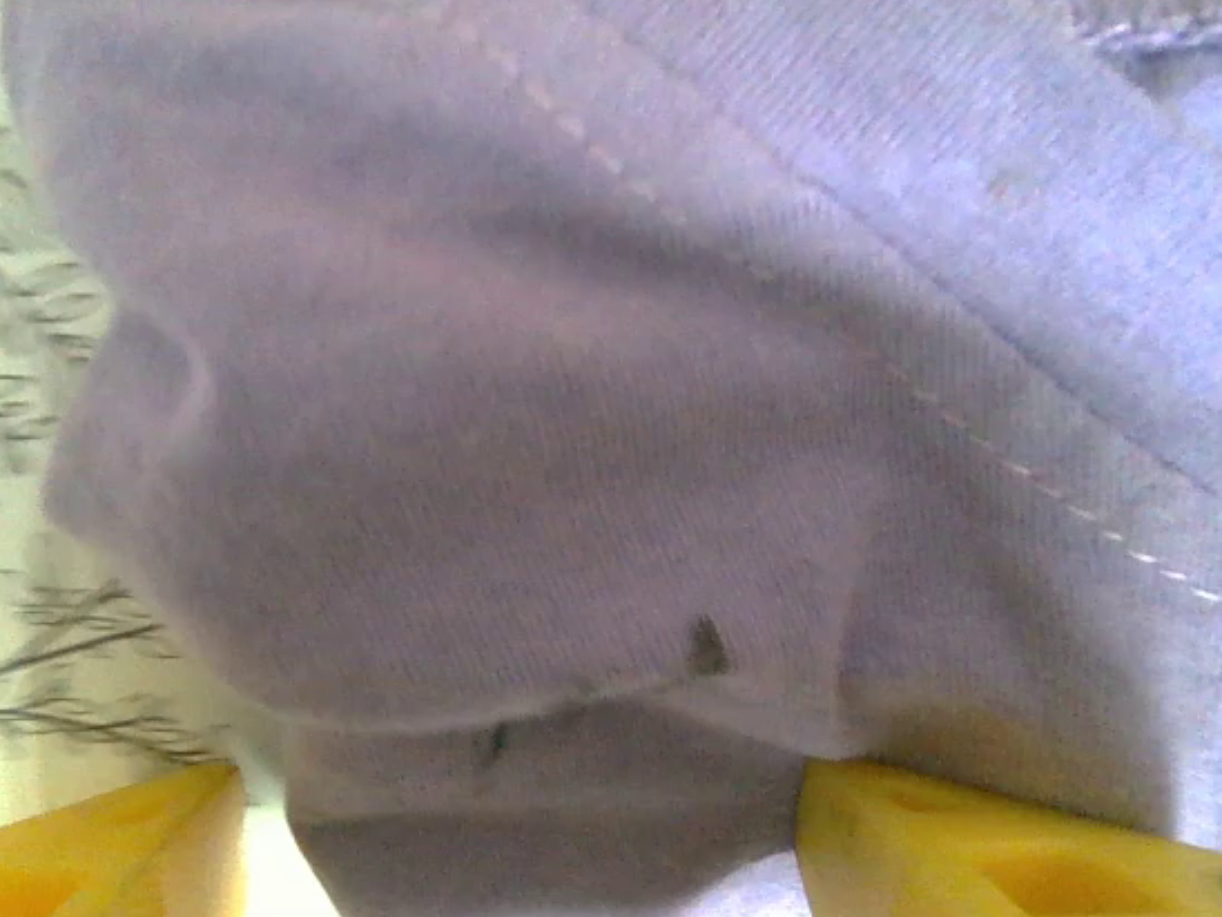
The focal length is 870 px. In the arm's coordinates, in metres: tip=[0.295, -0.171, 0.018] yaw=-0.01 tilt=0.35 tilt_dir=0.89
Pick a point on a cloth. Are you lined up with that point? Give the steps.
Cloth: pixel (654, 380)
Spot straight below the gripper: (532, 799)
Error right in the picture ~ 0.008 m
Error up in the picture ~ 0.045 m
Picture right, in the arm's axes = (cos(yaw), sin(yaw)) = (cos(-0.01), sin(-0.01)) = (1.000, -0.010)
Picture up, in the arm's axes = (-sin(yaw), cos(yaw)) = (0.010, 1.000)
Move = error right * picture right + error up * picture up = 0.008 * (1.000, -0.010) + 0.045 * (0.010, 1.000) = (0.008, 0.045) m
Target = tip + move = (0.295, -0.171) + (0.008, 0.045) = (0.303, -0.126) m
Distance to move = sqrt(0.008**2 + 0.045**2) = 0.046 m
Lined up (within 0.02 m)? 0.046 >= 0.02, so no
